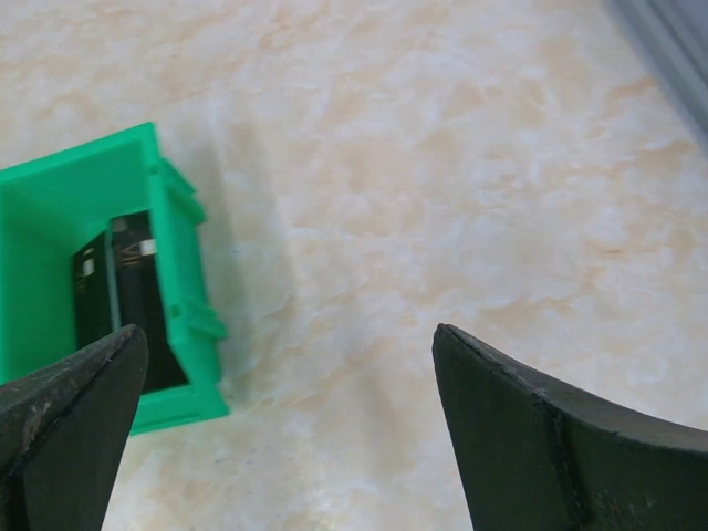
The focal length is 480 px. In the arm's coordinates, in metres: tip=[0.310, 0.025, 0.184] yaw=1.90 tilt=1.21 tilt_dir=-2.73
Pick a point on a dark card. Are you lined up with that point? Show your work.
Dark card: pixel (131, 300)
Where the gripper would land if lowered straight down: (351, 386)
Gap right in the picture ≈ -0.143 m
Gap up in the picture ≈ 0.056 m
Picture right, in the arm's axes = (cos(yaw), sin(yaw)) = (cos(1.90), sin(1.90)) = (-0.323, 0.946)
Picture up, in the arm's axes = (-sin(yaw), cos(yaw)) = (-0.946, -0.323)
Move = gap right * picture right + gap up * picture up = -0.143 * (-0.323, 0.946) + 0.056 * (-0.946, -0.323) = (-0.007, -0.153) m
New position = tip + move = (0.310, 0.025) + (-0.007, -0.153) = (0.303, -0.128) m
Distance to move = sqrt((-0.007)^2 + (-0.153)^2) = 0.153 m
Lined up (within 0.02 m)? 0.153 >= 0.02, so no
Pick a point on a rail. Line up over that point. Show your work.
Rail: pixel (707, 100)
Where the gripper would land if lowered straight down: (351, 386)
Gap right in the picture ≈ 0.240 m
Gap up in the picture ≈ 0.177 m
Picture right, in the arm's axes = (cos(yaw), sin(yaw)) = (cos(1.90), sin(1.90)) = (-0.323, 0.946)
Picture up, in the arm's axes = (-sin(yaw), cos(yaw)) = (-0.946, -0.323)
Move = gap right * picture right + gap up * picture up = 0.240 * (-0.323, 0.946) + 0.177 * (-0.946, -0.323) = (-0.245, 0.170) m
New position = tip + move = (0.310, 0.025) + (-0.245, 0.170) = (0.065, 0.195) m
Distance to move = sqrt((-0.245)^2 + 0.170^2) = 0.298 m
Lined up before the move (within 0.02 m)? 0.298 >= 0.02, so no
